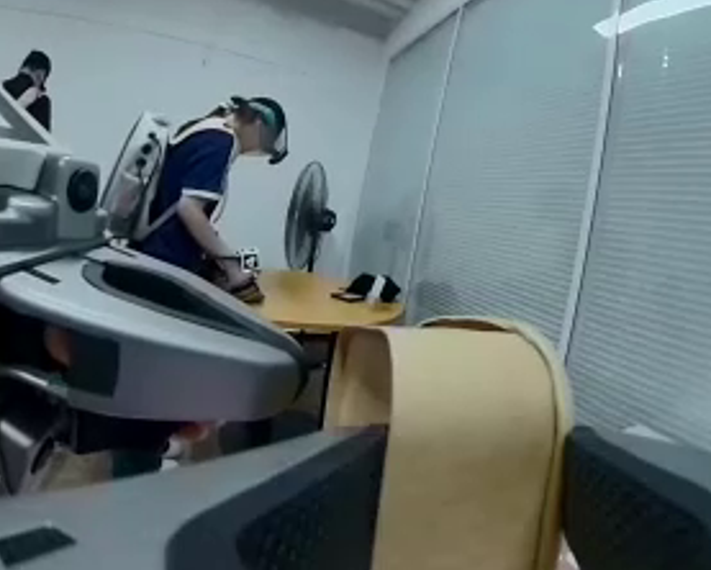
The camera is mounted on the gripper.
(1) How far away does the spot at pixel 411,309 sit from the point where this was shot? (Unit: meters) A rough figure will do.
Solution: Its depth is about 1.9 m.
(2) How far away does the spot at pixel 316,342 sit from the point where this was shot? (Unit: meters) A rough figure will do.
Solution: Its depth is about 3.1 m.
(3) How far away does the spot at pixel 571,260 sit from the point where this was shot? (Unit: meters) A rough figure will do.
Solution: Its depth is about 1.0 m.
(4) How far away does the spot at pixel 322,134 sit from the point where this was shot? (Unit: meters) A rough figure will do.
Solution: Its depth is about 2.9 m.
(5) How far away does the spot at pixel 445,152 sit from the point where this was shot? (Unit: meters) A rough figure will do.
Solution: Its depth is about 1.8 m.
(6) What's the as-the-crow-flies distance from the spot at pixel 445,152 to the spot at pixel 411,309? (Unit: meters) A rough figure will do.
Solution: Roughly 0.8 m in a straight line.
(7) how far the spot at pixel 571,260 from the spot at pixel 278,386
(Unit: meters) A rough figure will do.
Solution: Looks like 1.0 m.
